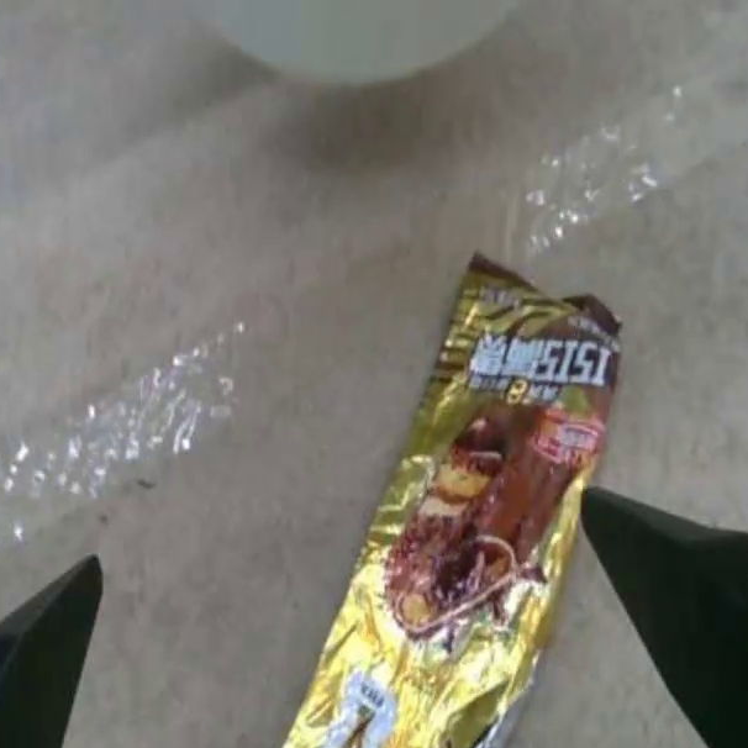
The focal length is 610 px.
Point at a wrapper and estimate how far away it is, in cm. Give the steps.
Position in the image: (462, 557)
Edges: (363, 544), (550, 617)
Span in the image = sqrt((550 - 363)^2 + (617 - 544)^2) = 201 px
Real span: about 7.4 cm
Distance = focal length * real span / span in the image = 610 * 7.4 / 201 = 22.5 cm
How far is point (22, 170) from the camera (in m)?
0.381
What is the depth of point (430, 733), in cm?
21.7
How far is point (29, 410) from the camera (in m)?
0.315
